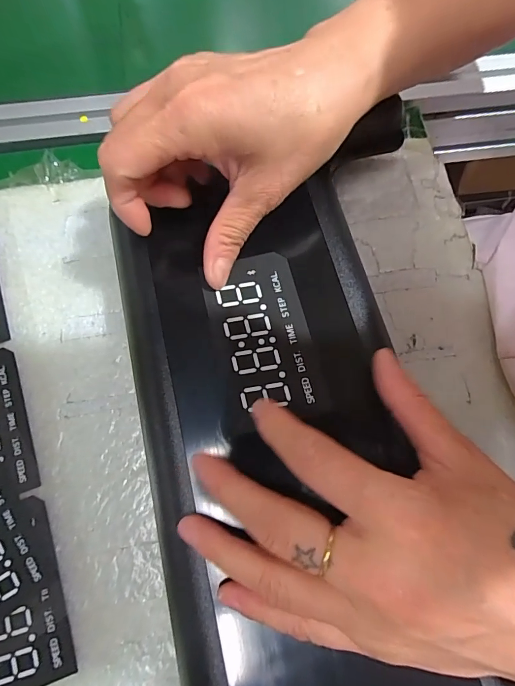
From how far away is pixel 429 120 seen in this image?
343mm

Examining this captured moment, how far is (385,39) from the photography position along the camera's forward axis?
178mm

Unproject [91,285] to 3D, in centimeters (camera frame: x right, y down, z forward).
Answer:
(-11.3, -3.9, 26.0)

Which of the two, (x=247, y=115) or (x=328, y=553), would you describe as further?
(x=247, y=115)

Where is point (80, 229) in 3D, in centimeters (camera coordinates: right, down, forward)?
(-12.6, -8.1, 27.2)

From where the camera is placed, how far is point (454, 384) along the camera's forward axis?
0.238m

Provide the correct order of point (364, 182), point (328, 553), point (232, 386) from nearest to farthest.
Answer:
point (328, 553) → point (232, 386) → point (364, 182)

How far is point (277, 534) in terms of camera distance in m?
0.140

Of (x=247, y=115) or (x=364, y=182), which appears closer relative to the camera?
(x=247, y=115)

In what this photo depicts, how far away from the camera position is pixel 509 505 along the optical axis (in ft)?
0.456

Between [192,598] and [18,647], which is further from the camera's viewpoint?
[18,647]

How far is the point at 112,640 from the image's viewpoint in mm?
200

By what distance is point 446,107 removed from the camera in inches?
13.05

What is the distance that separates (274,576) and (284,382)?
0.275 ft

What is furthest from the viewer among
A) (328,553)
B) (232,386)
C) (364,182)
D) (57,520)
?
(364,182)

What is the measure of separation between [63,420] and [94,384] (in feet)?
0.092

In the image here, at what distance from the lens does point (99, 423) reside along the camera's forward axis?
0.771 ft

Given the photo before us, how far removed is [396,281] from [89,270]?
0.684 feet

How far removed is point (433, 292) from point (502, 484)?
0.461 ft

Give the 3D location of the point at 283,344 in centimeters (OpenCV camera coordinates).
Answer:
(1.3, 0.1, 19.8)

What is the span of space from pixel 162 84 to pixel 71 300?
0.488 feet

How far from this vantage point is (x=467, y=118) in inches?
13.58

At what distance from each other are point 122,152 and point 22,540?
21.2cm
